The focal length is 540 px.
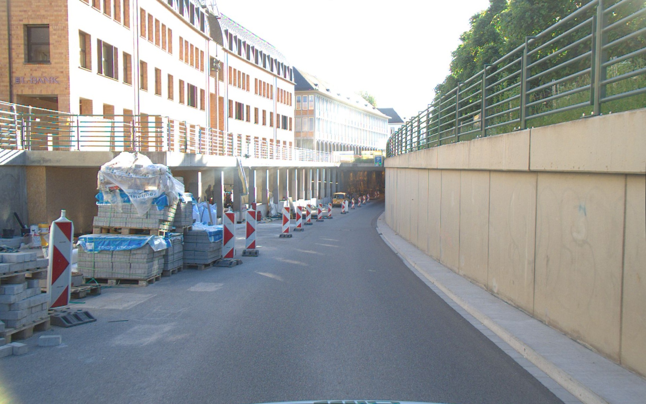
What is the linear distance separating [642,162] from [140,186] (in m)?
8.35

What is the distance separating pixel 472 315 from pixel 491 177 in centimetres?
236

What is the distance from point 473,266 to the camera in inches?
389

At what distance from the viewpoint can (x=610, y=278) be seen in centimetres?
505

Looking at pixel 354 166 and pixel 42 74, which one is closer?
pixel 42 74

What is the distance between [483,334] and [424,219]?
938 cm

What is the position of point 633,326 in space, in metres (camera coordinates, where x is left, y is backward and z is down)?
(-2.64, -4.69, 1.05)

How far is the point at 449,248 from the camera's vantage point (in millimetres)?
11968

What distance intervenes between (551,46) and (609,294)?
313 centimetres

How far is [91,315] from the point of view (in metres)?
6.77

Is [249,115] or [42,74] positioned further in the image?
[249,115]

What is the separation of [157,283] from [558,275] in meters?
6.70

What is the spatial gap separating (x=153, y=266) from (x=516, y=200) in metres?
6.13

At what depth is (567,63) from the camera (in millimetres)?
6087

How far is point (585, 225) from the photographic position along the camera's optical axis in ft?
18.2

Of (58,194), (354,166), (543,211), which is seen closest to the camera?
(543,211)

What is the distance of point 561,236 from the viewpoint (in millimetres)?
6134

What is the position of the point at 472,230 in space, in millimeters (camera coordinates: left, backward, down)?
(-2630, -9896, 544)

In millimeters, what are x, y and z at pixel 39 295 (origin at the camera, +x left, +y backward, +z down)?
(3325, -6255, 1057)

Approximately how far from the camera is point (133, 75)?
39.4 m

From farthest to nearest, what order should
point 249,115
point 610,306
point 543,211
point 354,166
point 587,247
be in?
point 354,166 > point 249,115 > point 543,211 > point 587,247 > point 610,306

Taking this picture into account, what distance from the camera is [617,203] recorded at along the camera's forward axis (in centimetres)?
495

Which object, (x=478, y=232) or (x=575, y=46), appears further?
(x=478, y=232)
